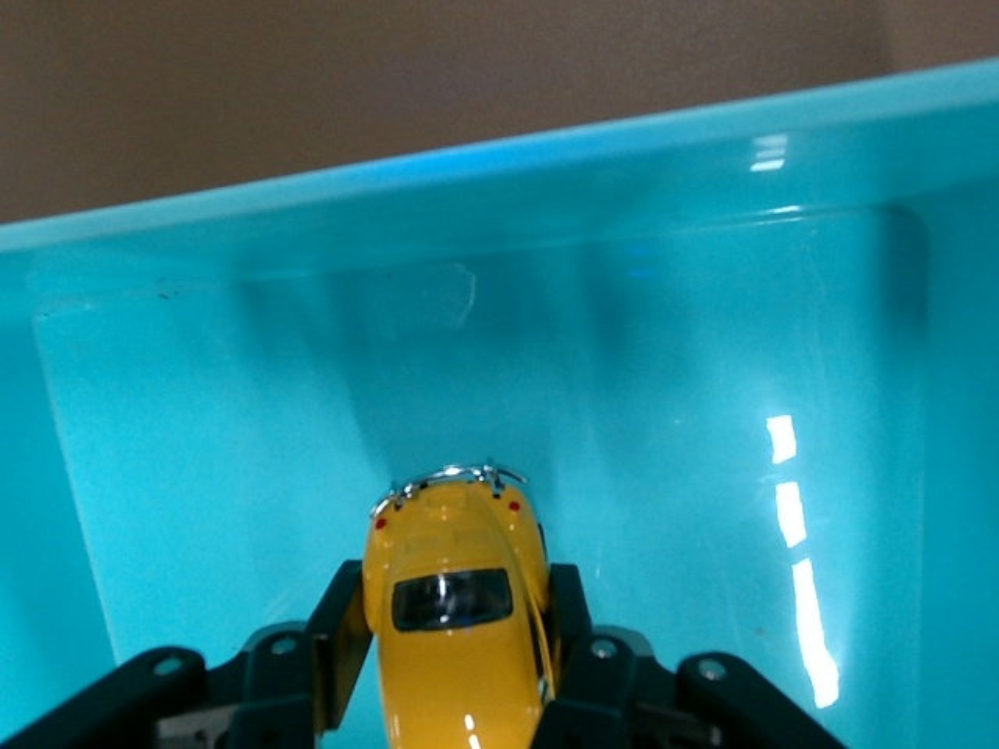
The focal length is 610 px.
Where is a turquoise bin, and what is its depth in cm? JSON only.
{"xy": [712, 319], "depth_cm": 17.0}
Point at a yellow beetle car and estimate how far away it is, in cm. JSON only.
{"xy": [456, 562], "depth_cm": 13.3}
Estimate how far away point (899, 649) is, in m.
0.176
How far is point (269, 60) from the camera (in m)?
0.184
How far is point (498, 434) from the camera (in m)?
0.192
